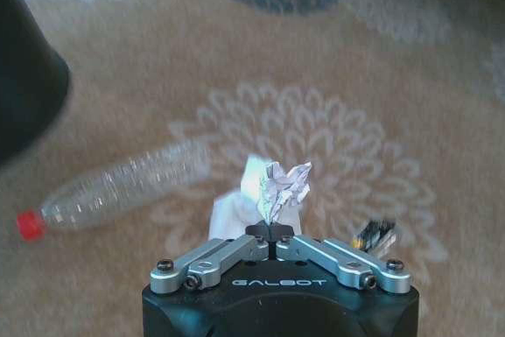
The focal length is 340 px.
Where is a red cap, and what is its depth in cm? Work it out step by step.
Pixel: (30, 221)
Edges: (26, 212), (35, 239)
Apparent size = √((35 - 26)² + (239 - 212)²) = 28 px
Actual size ≈ 3.1 cm
Distance = focal length · actual size / apparent size = 340 · 3.1 / 28 = 37.6 cm
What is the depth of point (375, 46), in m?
0.789
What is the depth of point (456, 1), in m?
1.014
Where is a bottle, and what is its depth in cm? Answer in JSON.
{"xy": [100, 195], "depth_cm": 40.8}
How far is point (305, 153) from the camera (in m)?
0.569
